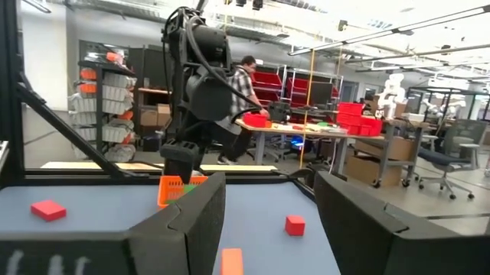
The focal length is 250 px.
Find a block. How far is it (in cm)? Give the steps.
Location: (47, 209)
Edge pixels: (43, 218), (53, 202)
Size in pixels = √((53 - 43)² + (218 - 202)²) = 19 px
Physical size ≈ 3.7 cm
Distance from the camera = focal length · physical size / size in pixels = 250 · 3.7 / 19 = 48.7 cm
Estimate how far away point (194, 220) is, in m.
0.063
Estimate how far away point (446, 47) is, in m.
4.365
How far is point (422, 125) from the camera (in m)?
3.006
